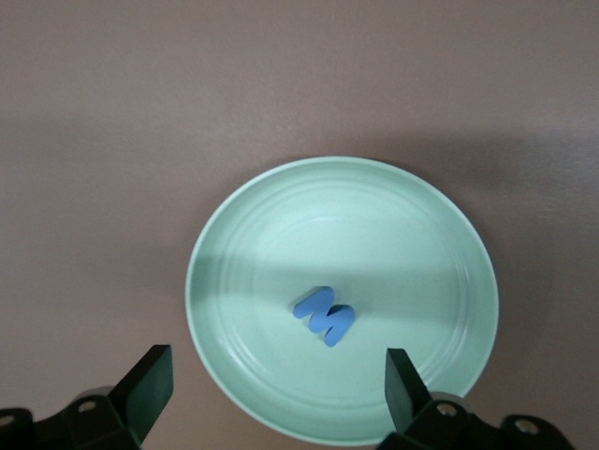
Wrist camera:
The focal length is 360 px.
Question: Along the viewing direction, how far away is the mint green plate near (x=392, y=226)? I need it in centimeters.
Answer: 23.4 centimeters.

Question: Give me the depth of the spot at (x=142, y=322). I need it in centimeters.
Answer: 28.4 centimeters.

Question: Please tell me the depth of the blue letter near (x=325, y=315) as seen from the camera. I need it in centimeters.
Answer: 25.1 centimeters.

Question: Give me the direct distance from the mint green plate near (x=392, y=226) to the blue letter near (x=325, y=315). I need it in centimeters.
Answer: 7.6 centimeters.

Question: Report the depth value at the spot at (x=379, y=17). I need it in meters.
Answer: 0.216 meters.

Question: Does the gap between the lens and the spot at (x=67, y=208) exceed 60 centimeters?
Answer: No.

